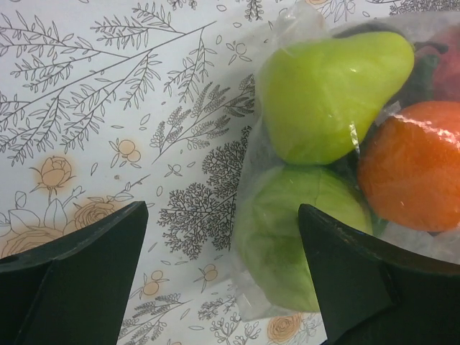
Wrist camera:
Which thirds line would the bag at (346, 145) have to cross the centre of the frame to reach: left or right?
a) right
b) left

b

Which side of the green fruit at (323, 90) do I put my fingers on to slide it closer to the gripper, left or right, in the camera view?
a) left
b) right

b

